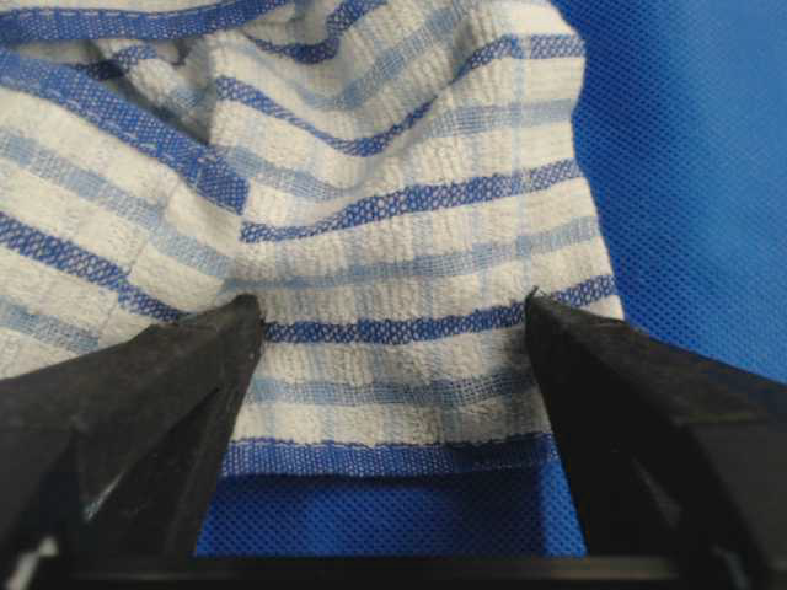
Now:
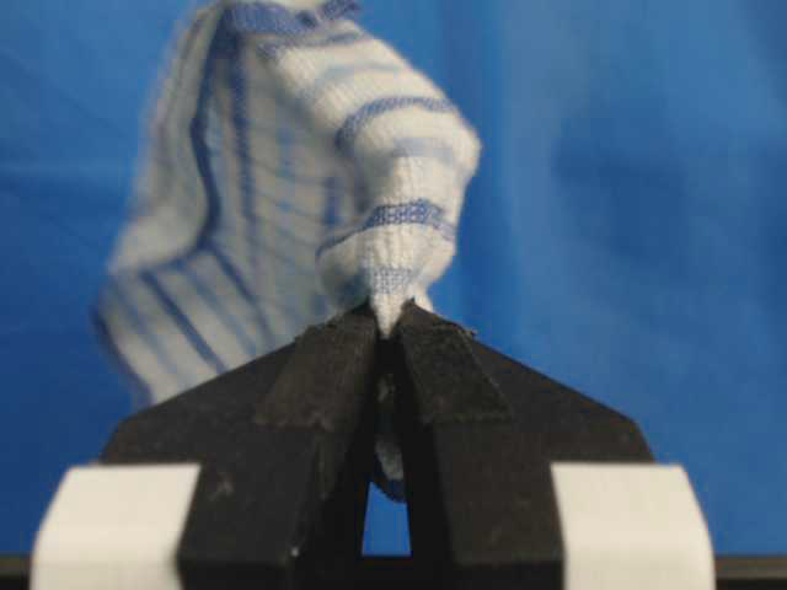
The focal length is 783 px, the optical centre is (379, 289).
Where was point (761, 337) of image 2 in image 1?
out of view
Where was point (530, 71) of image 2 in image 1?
out of view
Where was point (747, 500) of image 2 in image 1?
out of view
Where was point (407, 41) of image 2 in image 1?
out of view
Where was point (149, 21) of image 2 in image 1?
out of view
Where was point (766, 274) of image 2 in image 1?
out of view
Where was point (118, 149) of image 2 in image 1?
out of view
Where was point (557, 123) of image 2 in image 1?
out of view
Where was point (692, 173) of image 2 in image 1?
out of view
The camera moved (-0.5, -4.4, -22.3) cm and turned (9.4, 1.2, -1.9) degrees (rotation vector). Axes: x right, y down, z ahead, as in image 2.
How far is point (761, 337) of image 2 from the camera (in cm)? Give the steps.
In image 1: out of view, so can't triangulate
Depth ≈ 37.8 cm
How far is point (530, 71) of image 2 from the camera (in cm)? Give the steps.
In image 1: out of view, so can't triangulate
Depth ≈ 41.9 cm
